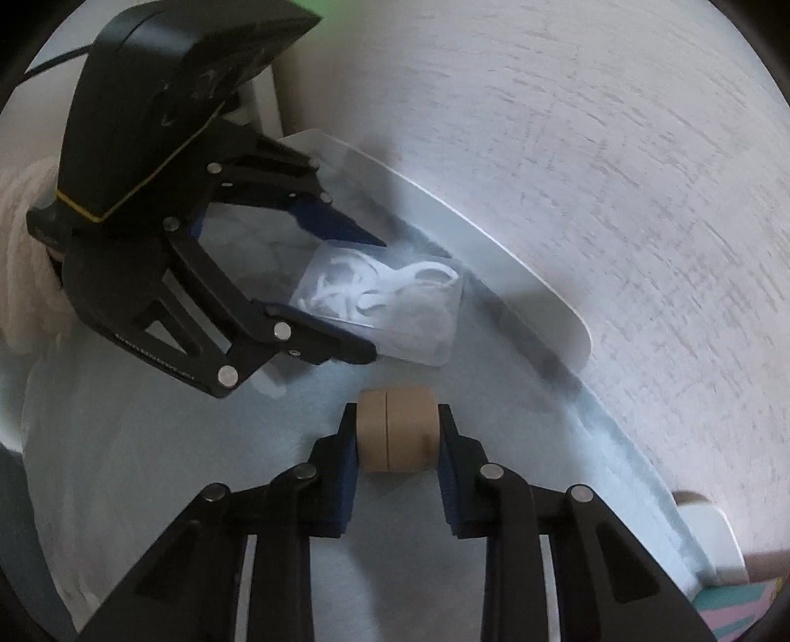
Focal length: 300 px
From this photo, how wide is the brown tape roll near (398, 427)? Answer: 3.0 centimeters
